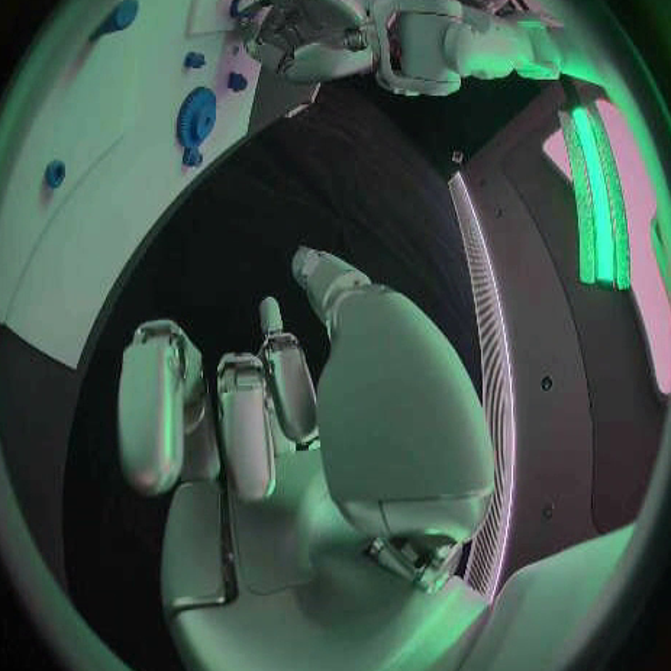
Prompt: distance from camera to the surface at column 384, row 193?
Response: Roughly 1.12 meters

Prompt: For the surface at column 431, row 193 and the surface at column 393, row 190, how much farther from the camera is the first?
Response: Roughly 0.41 meters

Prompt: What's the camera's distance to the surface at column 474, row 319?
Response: Roughly 1.40 meters

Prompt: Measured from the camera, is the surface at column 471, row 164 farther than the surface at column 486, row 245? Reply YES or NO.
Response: YES

